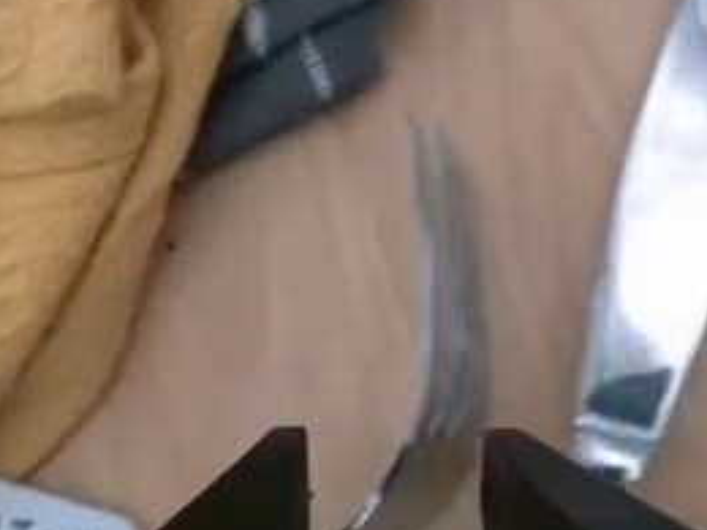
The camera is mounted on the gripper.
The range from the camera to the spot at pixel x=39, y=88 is 5.4 inches.
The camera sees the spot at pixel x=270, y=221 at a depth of 6.2 inches.
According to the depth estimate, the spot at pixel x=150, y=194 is 5.8 inches from the camera.
